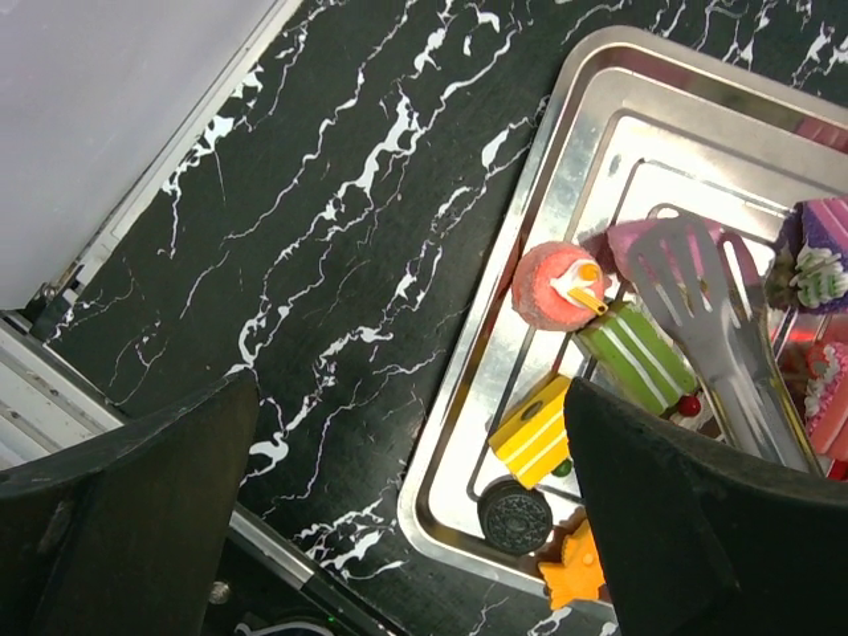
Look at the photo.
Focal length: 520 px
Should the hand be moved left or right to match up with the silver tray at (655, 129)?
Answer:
Right, I think.
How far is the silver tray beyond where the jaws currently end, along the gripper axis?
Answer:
Around 215 mm forward.
